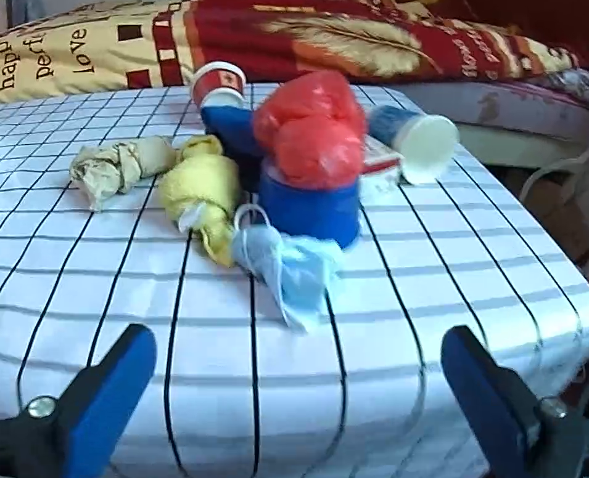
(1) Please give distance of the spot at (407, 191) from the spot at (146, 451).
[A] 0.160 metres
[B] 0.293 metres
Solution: [B] 0.293 metres
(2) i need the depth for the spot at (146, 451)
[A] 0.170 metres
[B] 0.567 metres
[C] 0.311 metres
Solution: [A] 0.170 metres
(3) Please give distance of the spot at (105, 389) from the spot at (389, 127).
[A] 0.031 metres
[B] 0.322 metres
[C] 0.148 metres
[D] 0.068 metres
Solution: [B] 0.322 metres
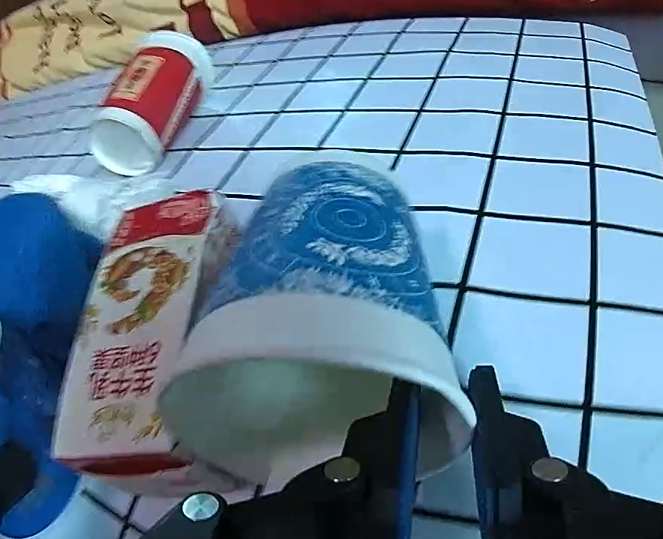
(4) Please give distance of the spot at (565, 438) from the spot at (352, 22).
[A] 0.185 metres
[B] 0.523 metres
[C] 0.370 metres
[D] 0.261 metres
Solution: [C] 0.370 metres
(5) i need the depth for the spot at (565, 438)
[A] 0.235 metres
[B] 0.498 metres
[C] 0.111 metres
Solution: [C] 0.111 metres
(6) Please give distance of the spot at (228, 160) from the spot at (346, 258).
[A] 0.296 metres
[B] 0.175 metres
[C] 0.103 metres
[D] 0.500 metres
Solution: [B] 0.175 metres
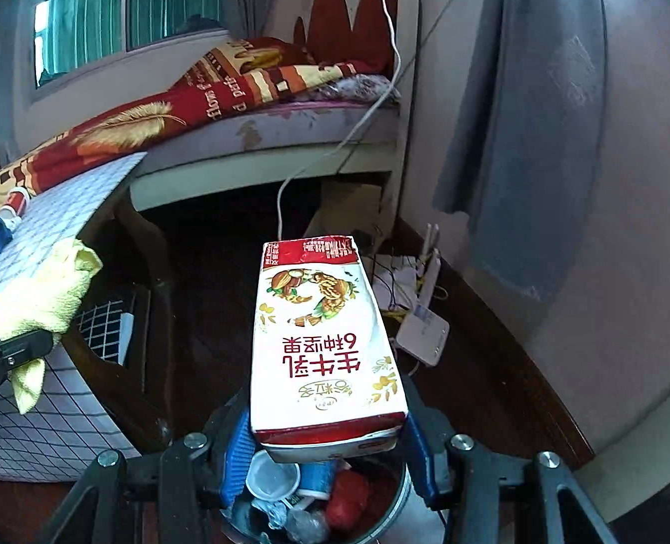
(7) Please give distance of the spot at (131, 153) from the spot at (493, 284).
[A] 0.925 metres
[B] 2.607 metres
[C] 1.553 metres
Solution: [A] 0.925 metres
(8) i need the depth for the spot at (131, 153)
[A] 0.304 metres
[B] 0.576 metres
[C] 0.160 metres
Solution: [B] 0.576 metres
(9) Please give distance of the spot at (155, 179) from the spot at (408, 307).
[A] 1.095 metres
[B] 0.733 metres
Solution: [B] 0.733 metres
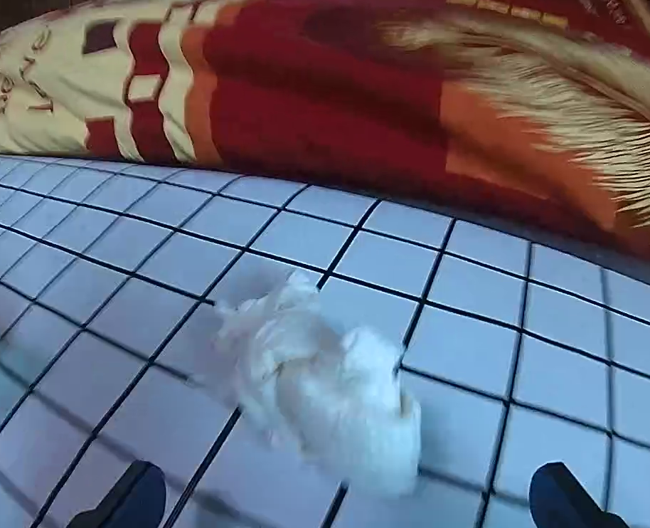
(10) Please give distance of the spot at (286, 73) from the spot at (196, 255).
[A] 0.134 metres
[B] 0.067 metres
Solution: [A] 0.134 metres
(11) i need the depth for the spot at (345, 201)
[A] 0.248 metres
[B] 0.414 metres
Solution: [A] 0.248 metres
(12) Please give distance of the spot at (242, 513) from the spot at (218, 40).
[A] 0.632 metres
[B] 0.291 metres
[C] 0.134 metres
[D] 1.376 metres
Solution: [B] 0.291 metres
